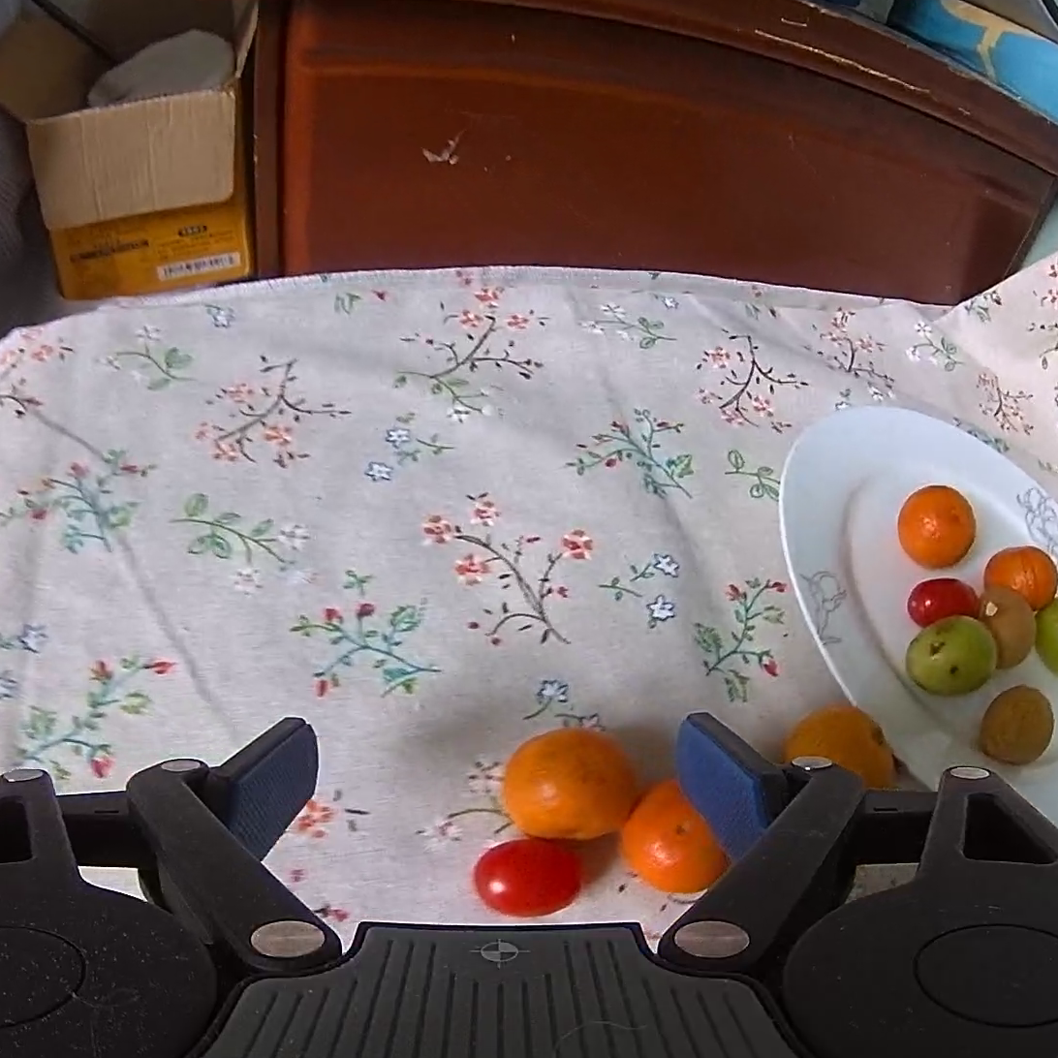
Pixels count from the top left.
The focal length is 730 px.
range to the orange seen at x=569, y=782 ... 16.3 cm
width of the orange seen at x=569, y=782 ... 3.5 cm
